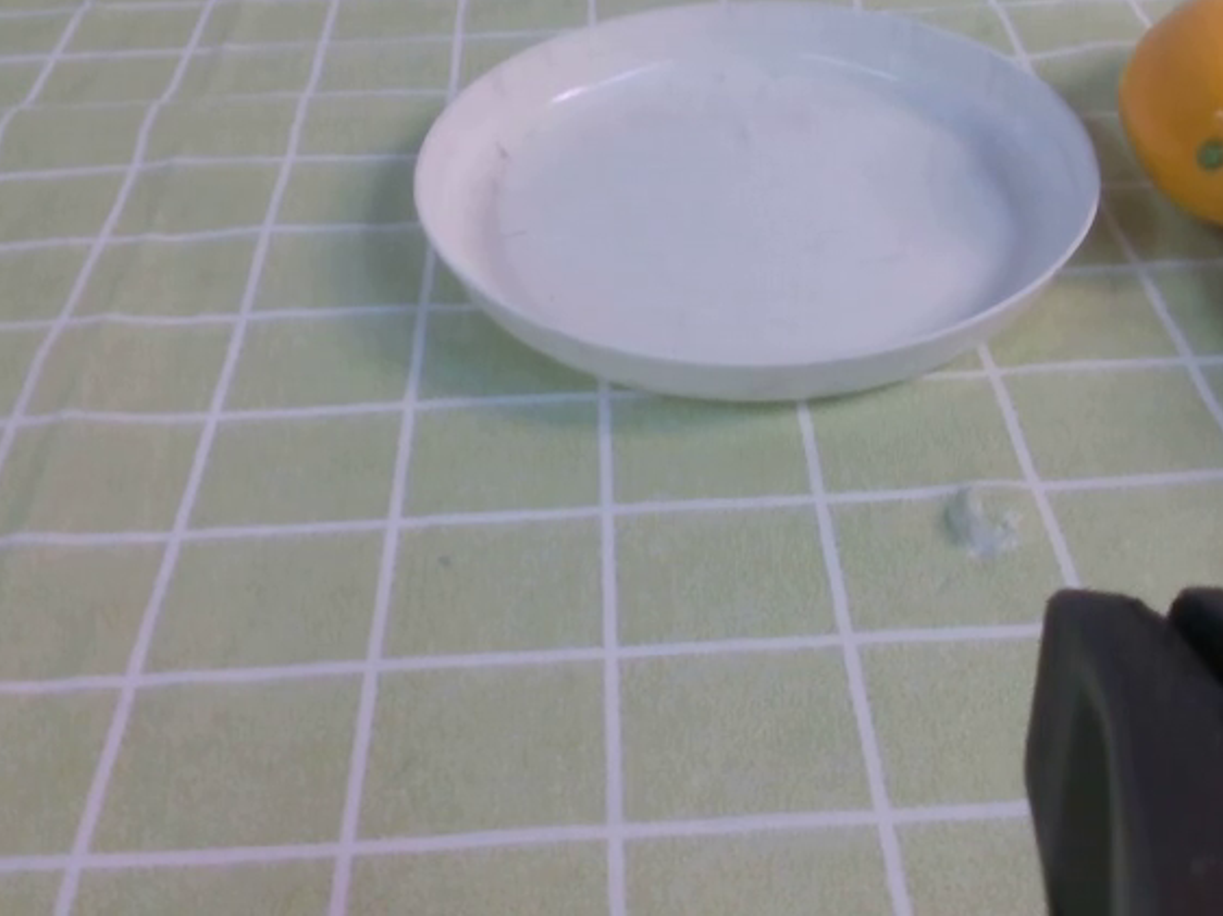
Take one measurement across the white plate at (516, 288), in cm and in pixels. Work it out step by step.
True size ≈ 17.8 cm
Edge pixels: (416, 202), (1097, 202)
Apparent size = 1097 - 416 = 681 px
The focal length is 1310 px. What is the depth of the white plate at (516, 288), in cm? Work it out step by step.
Depth = focal length * true size / apparent size = 1310 * 17.8 / 681 = 34.2 cm
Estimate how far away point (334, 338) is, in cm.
34.7
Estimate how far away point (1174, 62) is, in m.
0.339
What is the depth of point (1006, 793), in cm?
24.0
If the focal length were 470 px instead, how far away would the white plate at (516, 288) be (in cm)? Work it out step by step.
Depth = focal length * true size / apparent size = 470 * 17.8 / 681 = 12.3 cm
